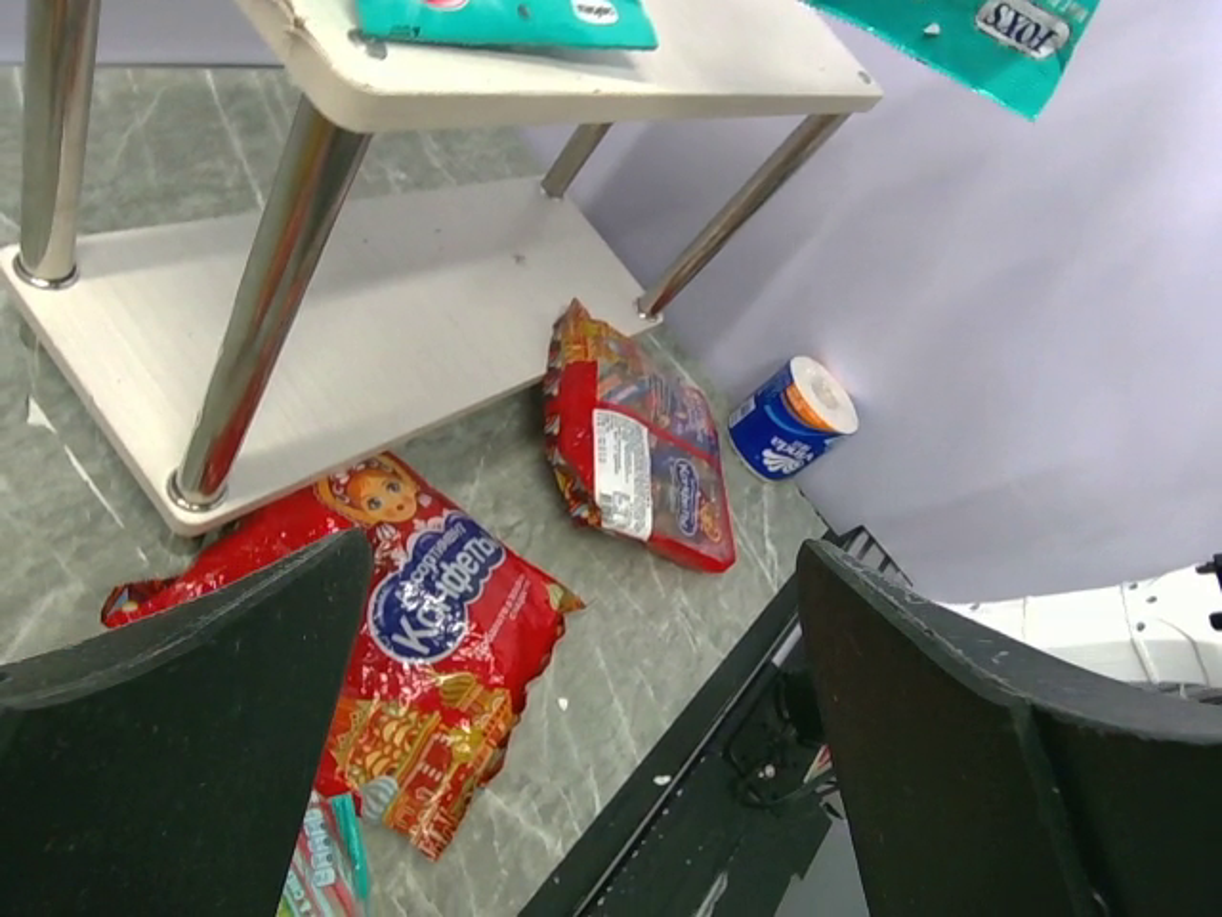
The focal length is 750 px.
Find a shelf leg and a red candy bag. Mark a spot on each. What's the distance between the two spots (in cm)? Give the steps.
Shelf leg: at (319, 161), depth ≈ 24.2 cm
Red candy bag: at (631, 430), depth ≈ 61.5 cm
Gap across the image ≈ 13.3 cm
Depth gap = 61.5 - 24.2 = 37.3 cm
Distance = √(gap across the image² + depth gap²) = √(13.3² + 37.3²) = 39.6 cm
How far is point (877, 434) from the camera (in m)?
0.84
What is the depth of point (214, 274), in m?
0.49
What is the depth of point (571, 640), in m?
0.58
